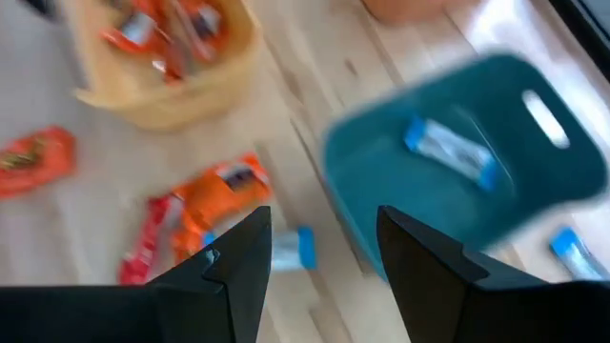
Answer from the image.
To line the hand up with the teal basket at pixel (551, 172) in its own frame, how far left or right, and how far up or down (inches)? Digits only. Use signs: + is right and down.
[+8.0, +1.6]

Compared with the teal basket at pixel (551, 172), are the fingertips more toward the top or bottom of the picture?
bottom

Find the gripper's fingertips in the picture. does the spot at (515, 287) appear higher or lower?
lower

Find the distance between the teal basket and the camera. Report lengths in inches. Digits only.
10.4

